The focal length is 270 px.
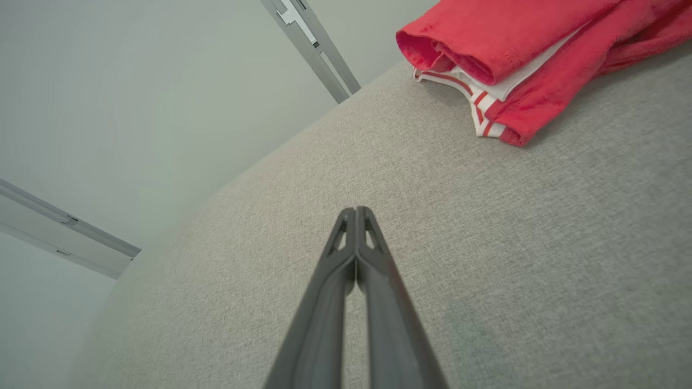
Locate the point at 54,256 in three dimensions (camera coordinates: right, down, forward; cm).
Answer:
(-93.2, 20.3, 80.9)

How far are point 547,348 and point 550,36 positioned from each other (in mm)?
172

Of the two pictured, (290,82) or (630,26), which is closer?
(630,26)

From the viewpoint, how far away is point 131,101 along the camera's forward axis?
0.681m

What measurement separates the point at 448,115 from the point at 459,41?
64 millimetres

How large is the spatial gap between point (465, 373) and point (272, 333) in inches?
5.59

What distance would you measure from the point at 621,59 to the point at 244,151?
0.818m

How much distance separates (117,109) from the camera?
0.690 m

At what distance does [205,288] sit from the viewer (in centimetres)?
29.7

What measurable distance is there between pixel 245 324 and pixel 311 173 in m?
0.168

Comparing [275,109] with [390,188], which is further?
[275,109]

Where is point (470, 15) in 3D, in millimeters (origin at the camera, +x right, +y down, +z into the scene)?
(97, -137, 199)

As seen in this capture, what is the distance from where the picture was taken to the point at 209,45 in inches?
24.44

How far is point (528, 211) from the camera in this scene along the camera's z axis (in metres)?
0.153

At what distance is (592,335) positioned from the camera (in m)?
0.110

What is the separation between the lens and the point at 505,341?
127mm

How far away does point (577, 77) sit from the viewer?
0.153 metres

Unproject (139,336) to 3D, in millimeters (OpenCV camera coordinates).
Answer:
(-262, 182, 329)

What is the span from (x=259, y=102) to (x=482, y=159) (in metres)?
0.670

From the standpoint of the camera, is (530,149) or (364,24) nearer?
(530,149)

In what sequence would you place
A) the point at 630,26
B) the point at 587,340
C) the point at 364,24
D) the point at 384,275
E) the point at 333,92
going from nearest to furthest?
the point at 384,275 < the point at 587,340 < the point at 630,26 < the point at 364,24 < the point at 333,92

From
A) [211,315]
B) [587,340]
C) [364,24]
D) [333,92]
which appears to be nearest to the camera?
[587,340]

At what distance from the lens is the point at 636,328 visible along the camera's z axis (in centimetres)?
10.3
